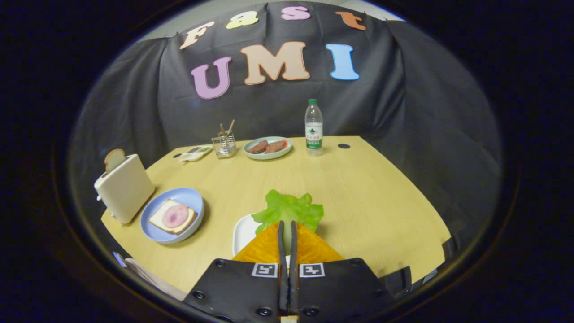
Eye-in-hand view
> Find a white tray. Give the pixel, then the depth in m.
(244, 232), 0.251 m
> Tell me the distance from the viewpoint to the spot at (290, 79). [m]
0.691
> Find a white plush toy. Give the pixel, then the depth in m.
not in the image
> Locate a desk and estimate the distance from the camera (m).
(367, 197), 0.321 m
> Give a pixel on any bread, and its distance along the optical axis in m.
(172, 217), 0.238 m
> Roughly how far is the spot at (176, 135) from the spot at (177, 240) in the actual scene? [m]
1.031
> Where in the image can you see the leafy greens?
(291, 210)
